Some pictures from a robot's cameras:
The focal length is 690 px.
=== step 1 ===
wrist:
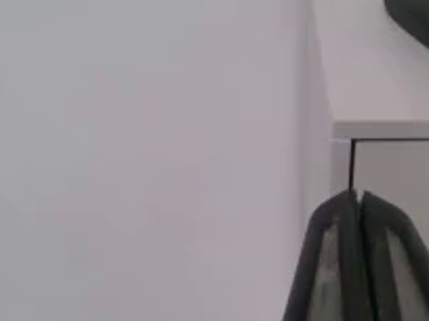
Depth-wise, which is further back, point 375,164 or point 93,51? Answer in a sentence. Point 93,51 is deeper.
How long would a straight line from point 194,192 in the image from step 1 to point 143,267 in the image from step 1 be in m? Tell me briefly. Roughly 0.088 m.
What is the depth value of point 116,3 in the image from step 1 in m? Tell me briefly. Depth: 0.490 m.
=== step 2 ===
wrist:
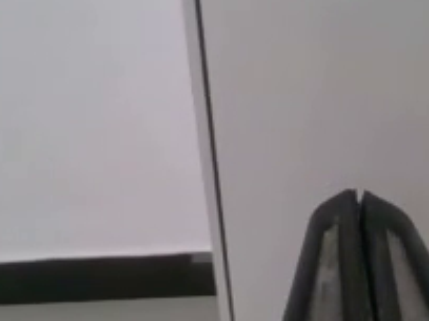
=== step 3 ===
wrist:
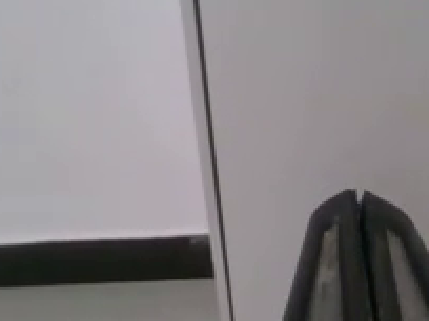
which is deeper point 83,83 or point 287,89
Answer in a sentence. That's point 83,83.
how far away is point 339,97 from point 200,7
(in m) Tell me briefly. Straight line: 0.098 m.
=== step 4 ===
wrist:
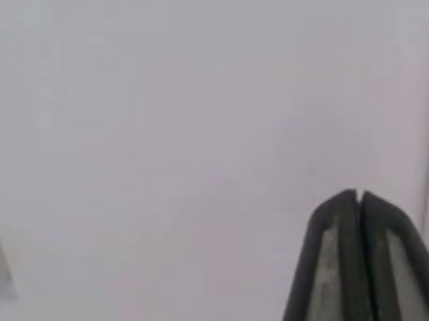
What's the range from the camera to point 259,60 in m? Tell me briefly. About 0.608 m from the camera.
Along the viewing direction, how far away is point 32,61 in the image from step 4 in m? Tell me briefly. Somewhere near 0.619 m.
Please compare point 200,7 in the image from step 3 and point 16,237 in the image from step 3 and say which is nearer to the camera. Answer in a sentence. Point 200,7 in the image from step 3 is closer.
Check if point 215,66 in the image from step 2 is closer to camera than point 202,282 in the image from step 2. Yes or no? yes
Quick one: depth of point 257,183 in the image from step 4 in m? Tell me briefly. Close to 0.671 m.
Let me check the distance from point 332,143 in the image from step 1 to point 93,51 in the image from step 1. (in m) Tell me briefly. Estimated: 0.281 m.
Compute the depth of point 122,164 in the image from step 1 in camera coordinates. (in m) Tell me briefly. About 0.545 m from the camera.
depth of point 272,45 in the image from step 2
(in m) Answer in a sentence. I'd say 0.407 m.
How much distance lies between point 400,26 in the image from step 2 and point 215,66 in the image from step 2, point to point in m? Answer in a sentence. It's about 0.110 m.
